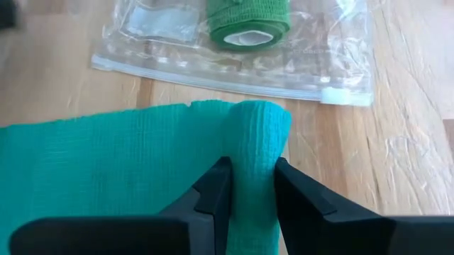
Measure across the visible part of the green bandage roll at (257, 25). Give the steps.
Actual size ≈ 4.5 cm
Opposite edges: (208, 25), (289, 25)
Size in pixels = 289 - 208 = 81 px
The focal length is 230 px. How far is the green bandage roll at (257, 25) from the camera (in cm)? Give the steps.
Depth = focal length * actual size / size in pixels = 230 * 4.5 / 81 = 12.8 cm
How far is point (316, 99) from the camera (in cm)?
12.1
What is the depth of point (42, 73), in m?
0.12
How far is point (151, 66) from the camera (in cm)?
12.6
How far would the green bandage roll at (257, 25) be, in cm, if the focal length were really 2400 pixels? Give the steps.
Depth = focal length * actual size / size in pixels = 2400 * 4.5 / 81 = 133.3 cm
